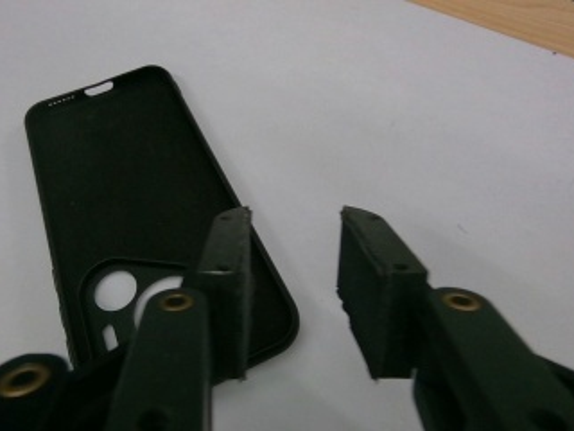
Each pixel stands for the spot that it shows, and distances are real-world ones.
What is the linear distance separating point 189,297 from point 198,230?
0.099 m

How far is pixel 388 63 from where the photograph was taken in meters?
0.221

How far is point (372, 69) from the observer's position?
0.219m

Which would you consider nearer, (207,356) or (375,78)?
(207,356)

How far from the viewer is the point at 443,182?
0.594 ft

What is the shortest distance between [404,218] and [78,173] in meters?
0.153

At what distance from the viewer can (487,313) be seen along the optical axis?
6.8 centimetres

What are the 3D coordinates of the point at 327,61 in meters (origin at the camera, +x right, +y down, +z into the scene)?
(0.023, -0.087, 0.222)

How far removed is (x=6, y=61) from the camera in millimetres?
223

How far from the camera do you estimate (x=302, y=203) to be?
0.174 meters

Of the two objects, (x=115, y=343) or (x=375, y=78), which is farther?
(x=375, y=78)

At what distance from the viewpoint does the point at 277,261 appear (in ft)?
0.525

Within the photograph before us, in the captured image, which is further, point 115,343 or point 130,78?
point 130,78

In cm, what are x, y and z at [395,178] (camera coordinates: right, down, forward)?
(4.9, -1.7, 18.2)

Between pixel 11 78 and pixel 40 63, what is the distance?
18mm

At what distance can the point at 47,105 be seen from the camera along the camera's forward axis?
0.662ft

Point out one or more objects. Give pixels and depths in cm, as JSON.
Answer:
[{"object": "black phone case", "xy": [144, 223], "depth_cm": 16.8}]

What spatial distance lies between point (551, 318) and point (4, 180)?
0.243 metres
